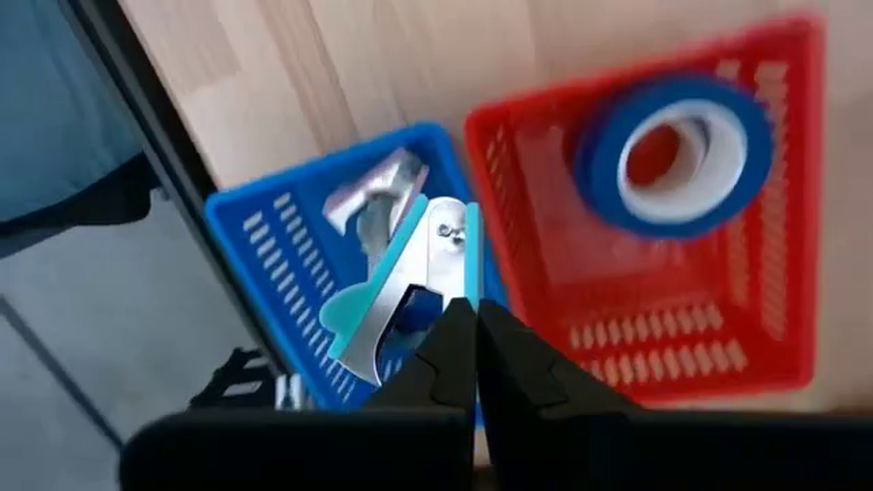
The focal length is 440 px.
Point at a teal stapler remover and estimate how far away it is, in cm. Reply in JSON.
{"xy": [408, 273], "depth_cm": 12.8}
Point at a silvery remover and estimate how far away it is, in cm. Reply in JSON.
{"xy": [368, 198], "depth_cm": 21.8}
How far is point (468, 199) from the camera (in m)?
0.182
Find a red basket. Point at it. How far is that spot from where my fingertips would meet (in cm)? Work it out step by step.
Where the fingertips would meet: at (478, 322), depth ~ 10.9 cm
Red basket: at (764, 328), depth ~ 20.8 cm
Forward = object depth - fingertip depth = 20.8 - 10.9 = 9.9 cm
Right of the fingertips ~ 14.6 cm
Down from the fingertips ~ 2.0 cm
Total distance = sqrt(forward**2 + right**2 + down**2) = sqrt(9.9**2 + 14.6**2 + 2.0**2) = 17.8 cm
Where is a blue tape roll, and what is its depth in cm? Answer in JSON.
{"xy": [677, 150], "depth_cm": 20.0}
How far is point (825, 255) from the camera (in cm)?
22.1
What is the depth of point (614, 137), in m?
0.165
